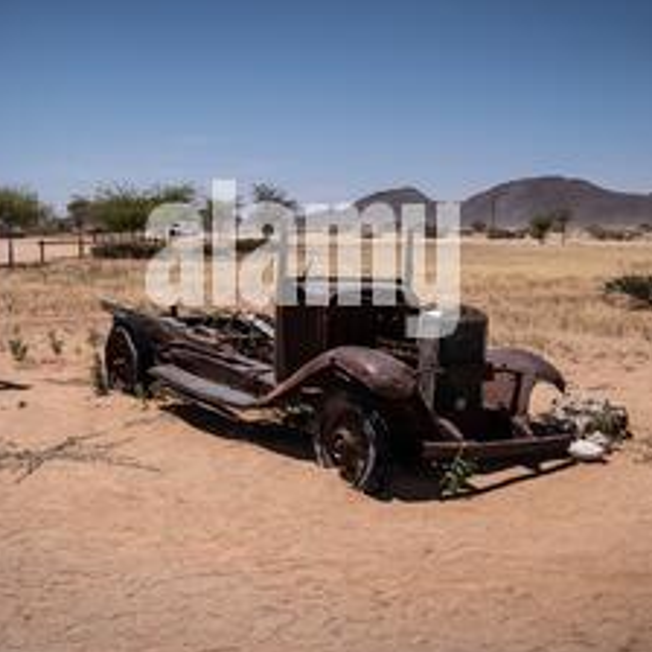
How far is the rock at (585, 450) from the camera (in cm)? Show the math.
Opposite edges: (568, 450), (608, 451)
Real size: about 34.5 cm
Apparent size = sqrt((608 - 568)^2 + (451 - 450)^2) = 40 px
Focal length: about 820 px
Distance from the camera = focal length * real size / apparent size = 820 * 34.5 / 40 = 707.2 cm
